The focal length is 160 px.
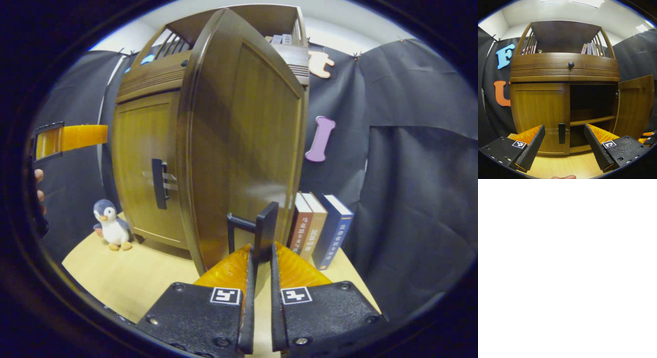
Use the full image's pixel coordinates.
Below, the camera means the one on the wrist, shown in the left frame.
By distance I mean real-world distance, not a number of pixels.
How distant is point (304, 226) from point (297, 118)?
327mm

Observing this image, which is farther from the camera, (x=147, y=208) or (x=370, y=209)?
(x=370, y=209)

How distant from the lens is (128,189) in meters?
0.433

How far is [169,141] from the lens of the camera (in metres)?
0.356

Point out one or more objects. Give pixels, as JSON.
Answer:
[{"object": "light wooden table", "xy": [140, 276]}, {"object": "plush penguin", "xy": [110, 223]}]

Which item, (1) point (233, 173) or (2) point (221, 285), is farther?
(1) point (233, 173)

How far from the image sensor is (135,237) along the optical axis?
54.4 centimetres

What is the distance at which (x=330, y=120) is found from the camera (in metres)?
0.808

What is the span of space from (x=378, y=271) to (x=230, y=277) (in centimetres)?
99.5

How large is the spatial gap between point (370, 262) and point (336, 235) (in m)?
0.656

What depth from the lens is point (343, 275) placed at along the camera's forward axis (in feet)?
1.241

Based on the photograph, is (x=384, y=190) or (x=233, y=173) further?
(x=384, y=190)

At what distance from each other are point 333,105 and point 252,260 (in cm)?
106.1

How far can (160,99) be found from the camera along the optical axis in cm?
32.4

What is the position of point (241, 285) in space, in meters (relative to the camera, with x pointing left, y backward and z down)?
(0.001, -0.075, 0.072)

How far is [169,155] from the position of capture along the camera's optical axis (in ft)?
1.205

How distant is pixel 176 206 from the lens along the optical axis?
415 mm

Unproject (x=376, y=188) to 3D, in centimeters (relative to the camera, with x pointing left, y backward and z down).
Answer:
(-79.1, -66.4, 5.9)
